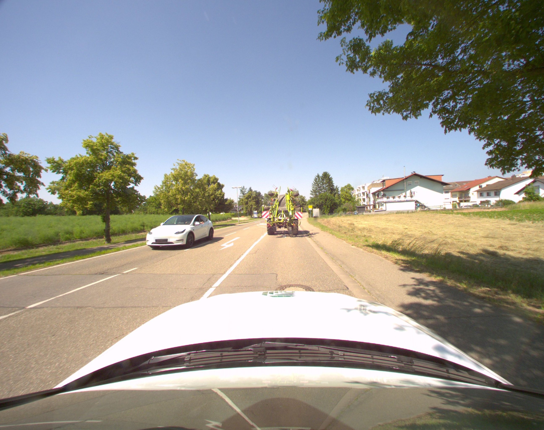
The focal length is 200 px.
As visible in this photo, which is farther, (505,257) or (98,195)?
(98,195)

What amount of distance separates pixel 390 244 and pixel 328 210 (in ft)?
148

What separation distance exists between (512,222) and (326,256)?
2926 cm

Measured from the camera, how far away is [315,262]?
6488 mm

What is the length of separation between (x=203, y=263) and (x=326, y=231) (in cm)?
1144

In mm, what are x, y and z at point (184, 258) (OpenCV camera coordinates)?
(-3284, 1611, 7349)

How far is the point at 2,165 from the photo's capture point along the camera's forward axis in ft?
31.1

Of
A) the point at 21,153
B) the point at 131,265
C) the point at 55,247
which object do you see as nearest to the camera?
the point at 131,265

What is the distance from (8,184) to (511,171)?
1784 centimetres

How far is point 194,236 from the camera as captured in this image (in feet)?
34.0

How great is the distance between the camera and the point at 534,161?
4.44 meters

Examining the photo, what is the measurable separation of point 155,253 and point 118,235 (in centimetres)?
2073

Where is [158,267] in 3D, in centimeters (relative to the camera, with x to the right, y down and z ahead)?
(-351, 160, 612)

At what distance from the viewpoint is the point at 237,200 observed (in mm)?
35359

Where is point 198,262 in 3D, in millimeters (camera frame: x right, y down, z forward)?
(-2521, 1582, 6651)

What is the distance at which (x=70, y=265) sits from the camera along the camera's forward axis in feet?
22.1

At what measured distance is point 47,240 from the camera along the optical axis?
17.7 metres

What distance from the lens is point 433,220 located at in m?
28.8

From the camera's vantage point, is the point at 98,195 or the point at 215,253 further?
the point at 98,195

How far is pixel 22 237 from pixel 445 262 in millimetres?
27267

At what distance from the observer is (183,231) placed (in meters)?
10.1

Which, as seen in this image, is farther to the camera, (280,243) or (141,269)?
(280,243)

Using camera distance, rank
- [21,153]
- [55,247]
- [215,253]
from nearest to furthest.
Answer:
[215,253]
[21,153]
[55,247]
